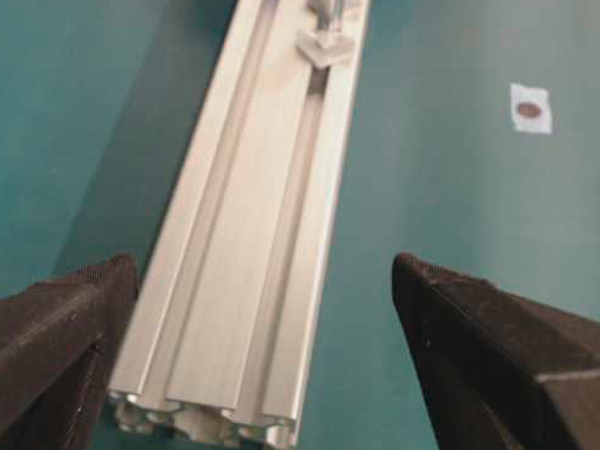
**What's farther from the viewpoint: the spot at pixel column 473, row 423 or the spot at pixel column 532, row 127?**
The spot at pixel column 532, row 127.

**I'm wondering how far the spot at pixel column 122, row 227 is from the spot at pixel column 133, row 233.**
About 0.6 cm.

**Which is nearer in depth, the spot at pixel column 407, row 370 or the spot at pixel column 572, row 195?**
The spot at pixel column 407, row 370.

**Check whether the distance from the camera to the spot at pixel column 133, row 233 exceeds 80 cm. True or false?**
False.

**distance from the spot at pixel column 473, row 423 to the spot at pixel column 407, row 370?**
About 16.3 cm.

**Work out how far the spot at pixel column 302, row 183 is from the camera's viewpoint.**
About 32.3 cm.

